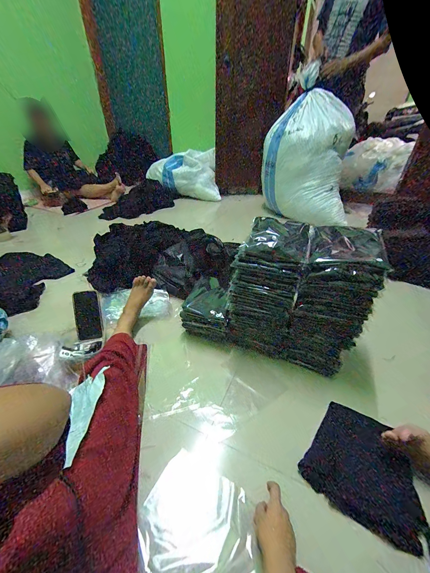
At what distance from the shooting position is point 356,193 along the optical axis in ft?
6.93

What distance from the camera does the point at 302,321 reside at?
0.65m

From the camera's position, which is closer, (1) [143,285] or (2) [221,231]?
(1) [143,285]

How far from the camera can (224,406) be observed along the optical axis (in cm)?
62.4

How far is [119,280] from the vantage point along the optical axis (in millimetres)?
1060

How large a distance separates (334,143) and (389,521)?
172.0 centimetres

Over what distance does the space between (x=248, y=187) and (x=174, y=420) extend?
6.987 ft

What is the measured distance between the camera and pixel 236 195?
7.470ft

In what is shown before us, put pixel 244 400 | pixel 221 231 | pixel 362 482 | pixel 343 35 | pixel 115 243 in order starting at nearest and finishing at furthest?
pixel 362 482, pixel 244 400, pixel 115 243, pixel 343 35, pixel 221 231

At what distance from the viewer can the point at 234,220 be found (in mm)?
2322

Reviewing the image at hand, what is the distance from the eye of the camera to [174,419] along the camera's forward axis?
605mm

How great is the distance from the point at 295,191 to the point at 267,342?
1.24 meters

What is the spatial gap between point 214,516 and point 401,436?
40.0cm

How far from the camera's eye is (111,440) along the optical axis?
494 millimetres

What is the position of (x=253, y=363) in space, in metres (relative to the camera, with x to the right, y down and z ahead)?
(0.124, 0.245, 0.754)

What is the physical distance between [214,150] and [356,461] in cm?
236.6

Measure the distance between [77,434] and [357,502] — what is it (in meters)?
0.57

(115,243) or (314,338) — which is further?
(115,243)

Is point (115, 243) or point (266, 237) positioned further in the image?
point (115, 243)

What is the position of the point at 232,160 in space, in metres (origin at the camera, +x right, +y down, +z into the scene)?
(0.168, -1.175, 2.199)

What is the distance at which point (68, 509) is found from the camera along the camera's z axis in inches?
14.49

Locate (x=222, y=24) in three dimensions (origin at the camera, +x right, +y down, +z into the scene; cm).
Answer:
(5.0, -176.3, 158.4)

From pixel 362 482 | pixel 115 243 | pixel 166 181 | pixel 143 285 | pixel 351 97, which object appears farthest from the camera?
pixel 166 181
